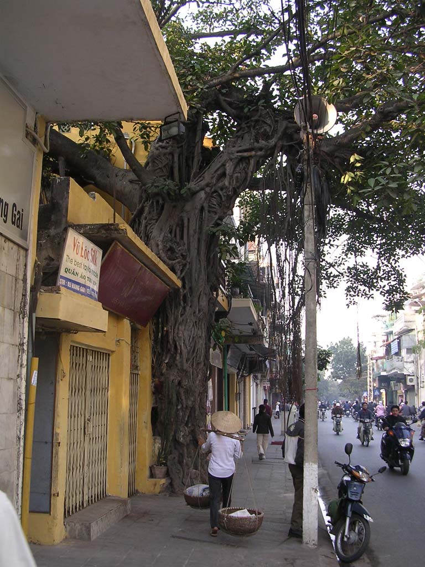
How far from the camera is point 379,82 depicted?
29.9 ft

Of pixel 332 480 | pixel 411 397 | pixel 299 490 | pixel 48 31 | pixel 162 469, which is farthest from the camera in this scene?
pixel 411 397

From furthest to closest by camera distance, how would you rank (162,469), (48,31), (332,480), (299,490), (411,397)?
(411,397) → (332,480) → (162,469) → (299,490) → (48,31)

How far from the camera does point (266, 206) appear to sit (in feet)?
27.5

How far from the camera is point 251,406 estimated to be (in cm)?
3475

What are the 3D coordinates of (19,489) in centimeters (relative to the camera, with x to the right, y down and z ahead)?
(-169, 181, 484)

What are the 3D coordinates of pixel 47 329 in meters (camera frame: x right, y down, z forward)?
(-1.79, 0.50, 5.99)

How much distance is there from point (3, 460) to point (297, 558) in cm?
323

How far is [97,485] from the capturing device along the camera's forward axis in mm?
7312

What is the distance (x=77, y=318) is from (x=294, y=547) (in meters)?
3.51

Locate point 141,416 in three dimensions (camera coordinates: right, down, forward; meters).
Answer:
(-1.19, 2.22, 9.23)

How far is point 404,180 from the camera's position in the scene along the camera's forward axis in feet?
29.9

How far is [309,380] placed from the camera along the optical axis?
6.59m

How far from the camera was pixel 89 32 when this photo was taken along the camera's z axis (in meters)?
4.57

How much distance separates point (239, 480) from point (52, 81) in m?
8.51

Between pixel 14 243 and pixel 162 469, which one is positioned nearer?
pixel 14 243

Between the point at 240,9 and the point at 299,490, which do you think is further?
the point at 240,9

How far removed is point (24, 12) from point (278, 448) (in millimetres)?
16645

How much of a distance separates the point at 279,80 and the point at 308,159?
4560 mm

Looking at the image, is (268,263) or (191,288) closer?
(268,263)

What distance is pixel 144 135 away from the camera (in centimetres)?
1106

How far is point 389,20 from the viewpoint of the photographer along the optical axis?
9953mm

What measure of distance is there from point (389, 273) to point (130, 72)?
11584 mm
